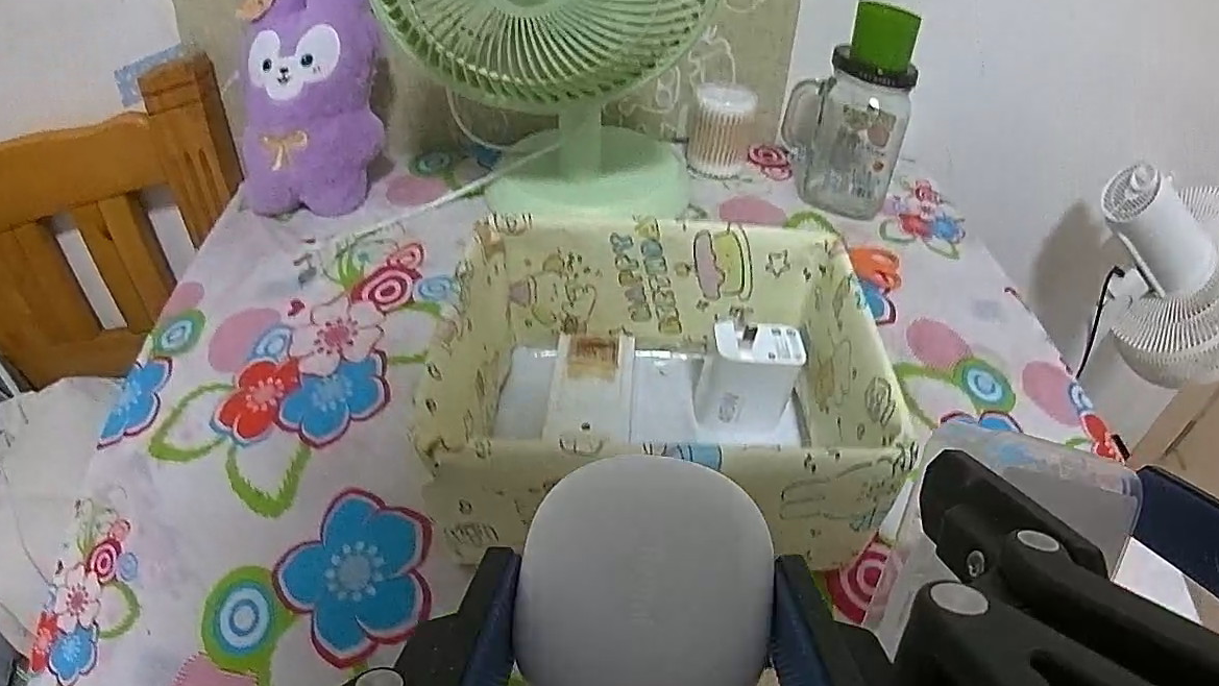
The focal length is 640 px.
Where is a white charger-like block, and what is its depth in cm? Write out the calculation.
Position in the image: (750, 368)
Opposite edges: (703, 368), (792, 394)
Span in the image = sqrt((792 - 703)^2 + (394 - 368)^2) = 93 px
Real span: about 5.0 cm
Distance = focal length * real span / span in the image = 640 * 5.0 / 93 = 34.4 cm
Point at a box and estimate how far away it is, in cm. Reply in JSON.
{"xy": [658, 284], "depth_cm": 35.0}
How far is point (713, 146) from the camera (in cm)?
54.0
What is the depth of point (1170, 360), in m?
0.57
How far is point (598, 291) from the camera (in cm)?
35.3
